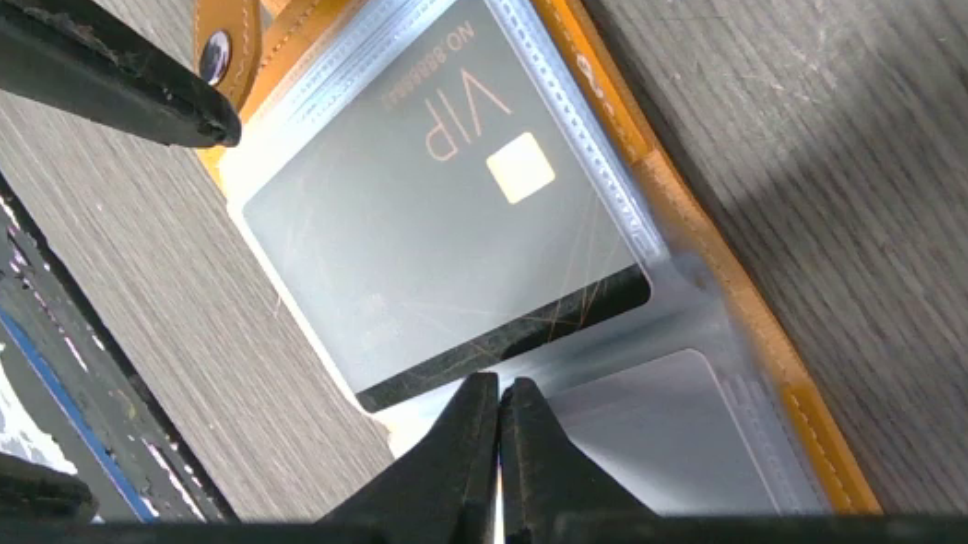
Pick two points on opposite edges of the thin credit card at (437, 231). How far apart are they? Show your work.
Actual span ≈ 5.3 cm
Opposite edges: (356, 96), (512, 355)
Span in pixels = √((512 − 356)² + (355 − 96)²) = 302 px
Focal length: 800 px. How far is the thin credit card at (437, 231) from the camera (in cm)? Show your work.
Depth = focal length × actual span / span in pixels = 800 × 5.3 / 302 = 14.0 cm
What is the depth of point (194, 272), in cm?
22.1
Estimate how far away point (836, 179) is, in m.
0.109
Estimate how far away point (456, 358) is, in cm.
15.2
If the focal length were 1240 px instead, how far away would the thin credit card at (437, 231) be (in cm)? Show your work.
Depth = focal length × actual span / span in pixels = 1240 × 5.3 / 302 = 21.8 cm
